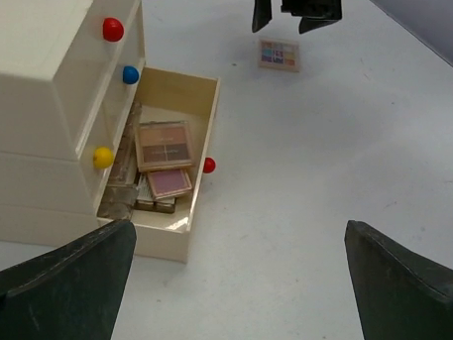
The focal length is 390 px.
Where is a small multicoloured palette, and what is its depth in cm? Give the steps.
Location: (278, 55)
Opposite edges: (259, 56), (298, 56)
Size in pixels = 298 − 259 = 39 px
Physical size ≈ 6.9 cm
Depth = focal length × physical size / size in pixels = 390 × 6.9 / 39 = 69.0 cm
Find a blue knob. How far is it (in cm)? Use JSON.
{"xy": [131, 72], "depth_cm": 40.4}
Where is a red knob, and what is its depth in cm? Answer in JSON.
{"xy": [113, 28], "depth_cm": 31.8}
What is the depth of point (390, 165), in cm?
55.8
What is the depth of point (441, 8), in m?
0.769
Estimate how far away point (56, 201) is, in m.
0.336
